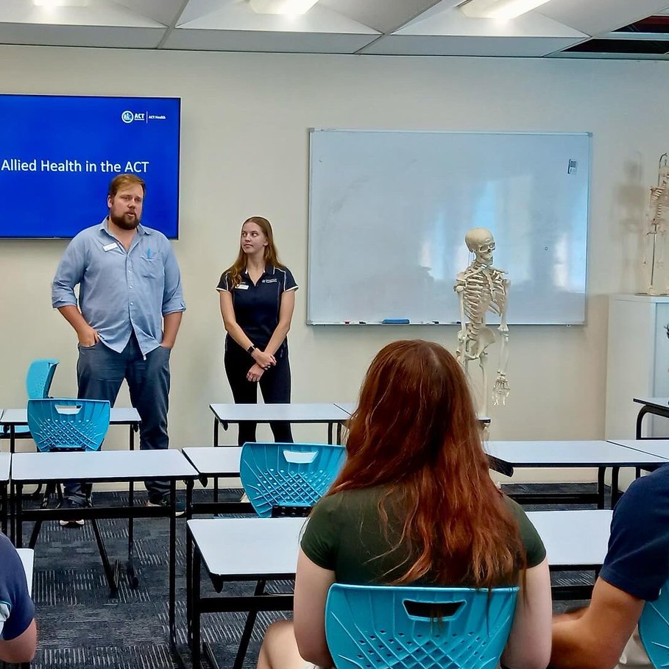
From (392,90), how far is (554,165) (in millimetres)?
1150

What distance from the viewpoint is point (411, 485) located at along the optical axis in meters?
1.76

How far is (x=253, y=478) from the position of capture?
3.25m

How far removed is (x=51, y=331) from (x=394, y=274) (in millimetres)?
2146

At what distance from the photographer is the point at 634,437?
21.2ft

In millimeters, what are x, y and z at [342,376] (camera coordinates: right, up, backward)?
(52, -269, -6503)

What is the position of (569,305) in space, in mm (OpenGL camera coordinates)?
(1535, 186, -6694)

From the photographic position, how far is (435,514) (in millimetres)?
1740

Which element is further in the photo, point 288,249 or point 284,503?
point 288,249

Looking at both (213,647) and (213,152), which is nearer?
(213,647)

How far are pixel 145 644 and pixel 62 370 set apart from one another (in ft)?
9.40

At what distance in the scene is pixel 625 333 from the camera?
653cm

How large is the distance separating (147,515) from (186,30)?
10.1 ft

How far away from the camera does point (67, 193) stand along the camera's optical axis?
19.7 feet

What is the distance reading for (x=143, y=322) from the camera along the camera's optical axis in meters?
5.27

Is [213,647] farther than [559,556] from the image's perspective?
Yes

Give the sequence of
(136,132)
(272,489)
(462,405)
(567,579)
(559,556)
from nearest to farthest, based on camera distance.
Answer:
(462,405) → (559,556) → (272,489) → (567,579) → (136,132)

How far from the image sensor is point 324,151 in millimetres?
6306

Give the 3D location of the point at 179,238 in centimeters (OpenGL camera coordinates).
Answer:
(-95, 59, -621)

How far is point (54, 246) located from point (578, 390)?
138 inches

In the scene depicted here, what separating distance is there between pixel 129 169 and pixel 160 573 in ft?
8.66

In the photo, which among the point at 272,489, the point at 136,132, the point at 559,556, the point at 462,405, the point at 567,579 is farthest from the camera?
the point at 136,132

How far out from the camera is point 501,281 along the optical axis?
5022mm
